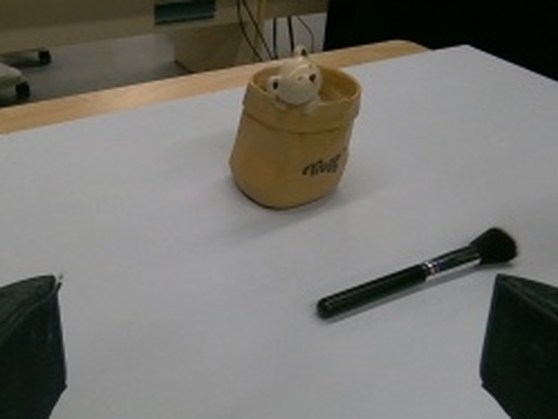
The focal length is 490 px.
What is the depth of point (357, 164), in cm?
40.0
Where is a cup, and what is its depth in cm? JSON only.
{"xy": [296, 140], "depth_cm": 31.0}
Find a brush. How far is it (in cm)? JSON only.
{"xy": [406, 276], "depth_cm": 28.7}
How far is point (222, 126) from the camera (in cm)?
43.6
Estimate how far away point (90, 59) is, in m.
2.13
